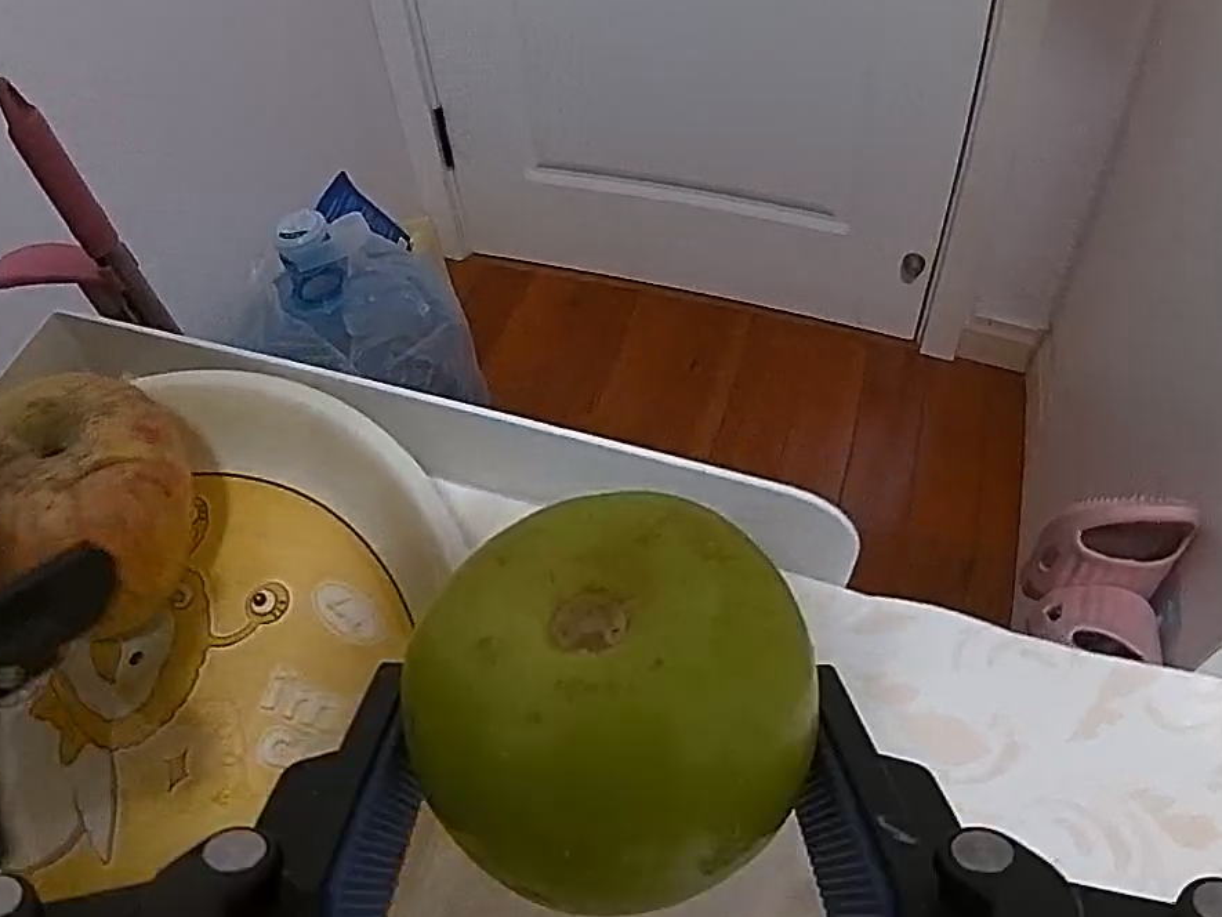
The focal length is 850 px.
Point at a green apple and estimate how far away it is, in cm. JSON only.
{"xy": [609, 703], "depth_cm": 7.8}
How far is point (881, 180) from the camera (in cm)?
103.4
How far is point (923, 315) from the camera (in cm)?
119.5
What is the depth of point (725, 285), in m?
1.293
